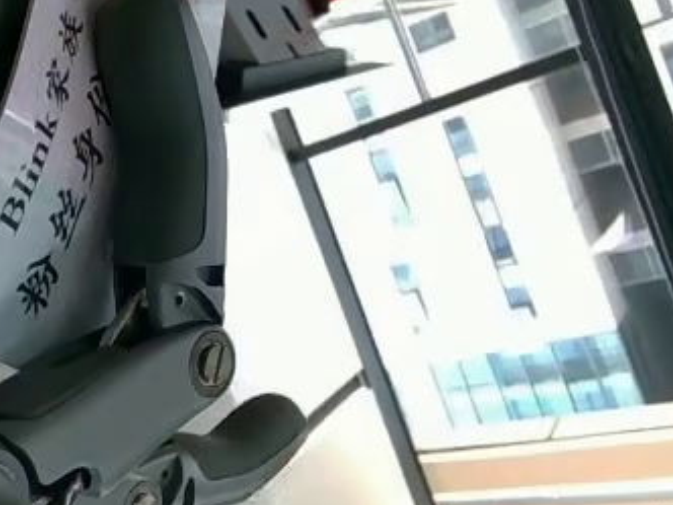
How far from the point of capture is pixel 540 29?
335.2 centimetres

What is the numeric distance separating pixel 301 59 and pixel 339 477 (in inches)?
95.17

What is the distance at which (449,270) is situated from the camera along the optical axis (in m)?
3.740

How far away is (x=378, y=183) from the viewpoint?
3769mm

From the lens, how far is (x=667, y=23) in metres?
3.192

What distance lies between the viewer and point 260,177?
11.810 ft

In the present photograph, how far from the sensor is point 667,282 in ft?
11.161

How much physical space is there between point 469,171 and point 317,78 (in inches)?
94.83

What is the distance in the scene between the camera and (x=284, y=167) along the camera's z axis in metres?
3.791

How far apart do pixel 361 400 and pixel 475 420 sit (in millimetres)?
488

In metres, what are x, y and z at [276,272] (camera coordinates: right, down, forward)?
(-0.246, 0.079, 3.479)

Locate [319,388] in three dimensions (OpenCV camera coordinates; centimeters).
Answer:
(-8.4, 52.8, 350.6)

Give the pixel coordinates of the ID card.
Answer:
(67, 142)

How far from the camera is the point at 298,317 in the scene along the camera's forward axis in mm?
3527

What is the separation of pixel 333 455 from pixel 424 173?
1.175m
